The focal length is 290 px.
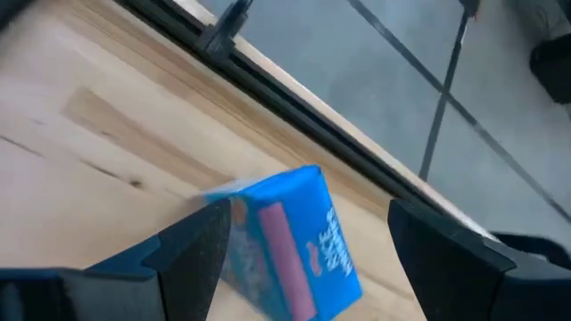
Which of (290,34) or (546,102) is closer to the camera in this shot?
(290,34)

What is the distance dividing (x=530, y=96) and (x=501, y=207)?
1.231 metres

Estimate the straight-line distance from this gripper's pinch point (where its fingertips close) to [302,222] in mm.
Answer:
20

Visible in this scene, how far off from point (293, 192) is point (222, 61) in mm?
153

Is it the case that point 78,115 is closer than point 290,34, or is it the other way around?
point 78,115

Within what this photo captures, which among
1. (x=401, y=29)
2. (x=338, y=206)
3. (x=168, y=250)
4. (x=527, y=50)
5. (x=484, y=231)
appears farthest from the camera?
(x=527, y=50)

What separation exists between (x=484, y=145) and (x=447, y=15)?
3.286ft

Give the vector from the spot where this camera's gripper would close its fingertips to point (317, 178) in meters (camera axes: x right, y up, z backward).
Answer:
(0.004, 0.012, -0.026)

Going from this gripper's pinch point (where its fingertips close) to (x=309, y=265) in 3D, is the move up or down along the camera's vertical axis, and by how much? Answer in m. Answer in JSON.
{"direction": "down", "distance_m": 0.026}

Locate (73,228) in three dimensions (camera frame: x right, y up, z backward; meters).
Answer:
(-0.140, -0.043, -0.187)

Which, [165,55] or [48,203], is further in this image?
[165,55]

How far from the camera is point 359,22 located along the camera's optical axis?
1.644 m

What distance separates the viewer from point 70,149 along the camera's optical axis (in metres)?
0.192

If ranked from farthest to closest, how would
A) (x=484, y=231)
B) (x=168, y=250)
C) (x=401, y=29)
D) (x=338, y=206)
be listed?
(x=401, y=29)
(x=484, y=231)
(x=338, y=206)
(x=168, y=250)

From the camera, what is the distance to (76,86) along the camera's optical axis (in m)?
0.198

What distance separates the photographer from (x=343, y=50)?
1.552 metres

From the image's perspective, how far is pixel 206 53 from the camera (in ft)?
0.740

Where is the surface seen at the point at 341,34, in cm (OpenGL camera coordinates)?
(29.4, 69.9, -156.2)

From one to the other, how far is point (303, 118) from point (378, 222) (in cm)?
14.7

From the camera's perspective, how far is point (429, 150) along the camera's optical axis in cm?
179.7

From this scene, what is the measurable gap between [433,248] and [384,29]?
6.389 ft

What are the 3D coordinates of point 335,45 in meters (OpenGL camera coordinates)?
(0.254, 0.627, -1.529)

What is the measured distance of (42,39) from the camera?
0.629ft

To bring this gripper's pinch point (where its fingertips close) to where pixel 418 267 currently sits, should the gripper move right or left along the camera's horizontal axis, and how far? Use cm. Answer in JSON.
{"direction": "right", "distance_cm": 3.0}

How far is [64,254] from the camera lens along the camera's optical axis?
0.184 meters

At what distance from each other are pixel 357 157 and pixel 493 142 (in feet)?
8.020

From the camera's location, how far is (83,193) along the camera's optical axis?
0.632 feet
